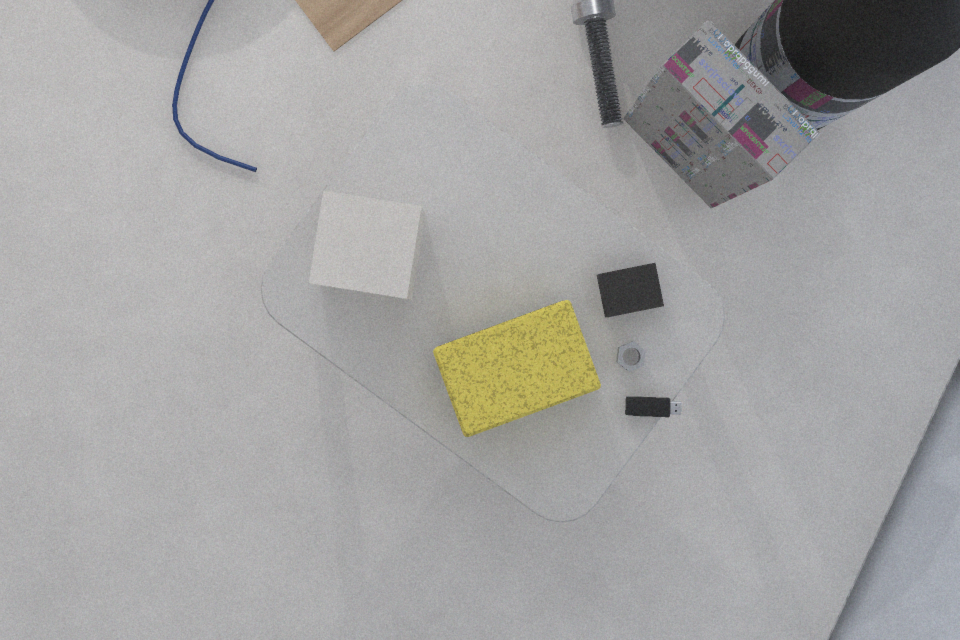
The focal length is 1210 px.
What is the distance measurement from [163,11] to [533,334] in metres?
0.378

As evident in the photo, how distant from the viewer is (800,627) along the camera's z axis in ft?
2.840

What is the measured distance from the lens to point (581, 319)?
2.436 feet

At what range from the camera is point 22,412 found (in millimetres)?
865

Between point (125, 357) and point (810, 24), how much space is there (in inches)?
20.32

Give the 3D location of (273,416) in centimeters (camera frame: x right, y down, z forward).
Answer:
(-14.8, 6.9, 86.5)

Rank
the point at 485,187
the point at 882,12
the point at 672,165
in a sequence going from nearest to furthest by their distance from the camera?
the point at 882,12 < the point at 485,187 < the point at 672,165

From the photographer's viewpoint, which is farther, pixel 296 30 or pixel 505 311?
pixel 296 30

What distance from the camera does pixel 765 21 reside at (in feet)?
2.457

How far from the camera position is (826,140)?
2.837 ft

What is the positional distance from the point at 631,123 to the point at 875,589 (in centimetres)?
36.7

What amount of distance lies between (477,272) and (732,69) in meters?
0.192

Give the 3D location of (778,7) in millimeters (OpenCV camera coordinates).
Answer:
(177, -185, 717)

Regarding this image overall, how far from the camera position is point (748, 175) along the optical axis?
2.348 ft

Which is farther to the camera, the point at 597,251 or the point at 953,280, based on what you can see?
the point at 953,280

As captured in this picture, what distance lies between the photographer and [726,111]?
680 mm

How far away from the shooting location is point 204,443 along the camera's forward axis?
865mm

